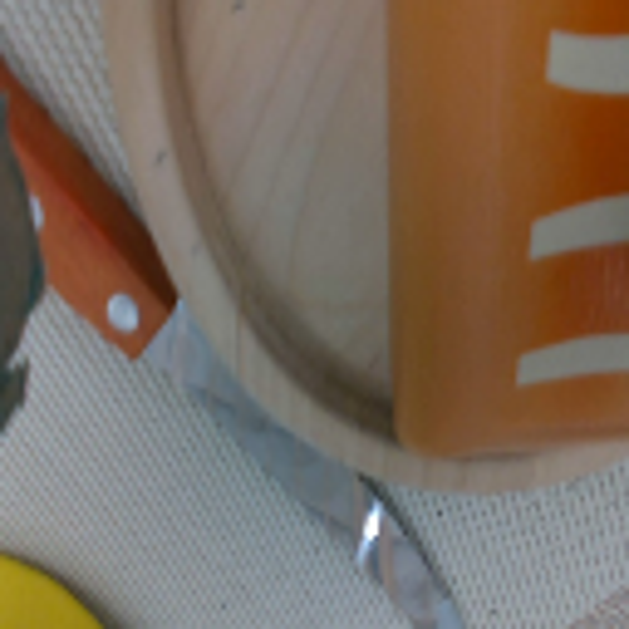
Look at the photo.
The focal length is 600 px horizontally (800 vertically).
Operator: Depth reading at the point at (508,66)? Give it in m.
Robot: 0.068
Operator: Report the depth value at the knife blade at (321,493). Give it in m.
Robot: 0.126
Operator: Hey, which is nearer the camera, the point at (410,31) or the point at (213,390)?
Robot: point at (410,31)
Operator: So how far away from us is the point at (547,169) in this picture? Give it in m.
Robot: 0.071
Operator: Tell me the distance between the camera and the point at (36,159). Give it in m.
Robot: 0.093
